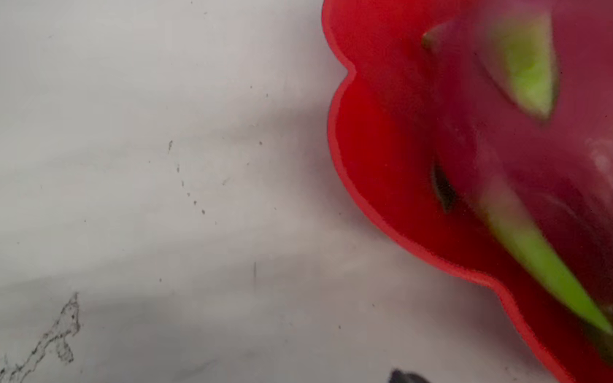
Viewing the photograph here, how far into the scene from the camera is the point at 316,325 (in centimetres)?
20.6

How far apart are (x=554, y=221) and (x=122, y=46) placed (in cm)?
22.0

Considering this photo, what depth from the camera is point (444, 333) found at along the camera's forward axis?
212 mm

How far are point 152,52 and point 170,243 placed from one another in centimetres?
11.9

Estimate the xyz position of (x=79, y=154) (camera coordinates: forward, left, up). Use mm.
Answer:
(231, 115, 16)

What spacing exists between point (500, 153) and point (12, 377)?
190mm

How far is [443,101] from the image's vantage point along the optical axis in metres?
0.204

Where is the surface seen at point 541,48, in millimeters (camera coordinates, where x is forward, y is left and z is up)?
(179, -68, 43)

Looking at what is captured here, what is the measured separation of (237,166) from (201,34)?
0.094 meters

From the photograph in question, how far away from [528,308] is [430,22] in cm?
14.8

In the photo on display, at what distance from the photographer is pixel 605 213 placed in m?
0.173

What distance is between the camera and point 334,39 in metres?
0.215

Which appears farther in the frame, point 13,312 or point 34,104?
point 34,104

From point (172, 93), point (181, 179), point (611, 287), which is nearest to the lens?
point (611, 287)

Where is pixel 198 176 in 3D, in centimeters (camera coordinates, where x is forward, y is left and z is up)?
(23.3, 5.2, 0.6)

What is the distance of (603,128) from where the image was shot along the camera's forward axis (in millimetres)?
173

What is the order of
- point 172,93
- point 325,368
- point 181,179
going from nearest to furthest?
point 325,368 < point 181,179 < point 172,93

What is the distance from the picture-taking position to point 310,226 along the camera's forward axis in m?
0.227

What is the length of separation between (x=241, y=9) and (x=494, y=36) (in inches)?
6.33

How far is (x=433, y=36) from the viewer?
0.735ft

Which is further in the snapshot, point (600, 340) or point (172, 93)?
point (172, 93)

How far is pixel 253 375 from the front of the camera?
0.192 metres

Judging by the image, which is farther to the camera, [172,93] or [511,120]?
[172,93]
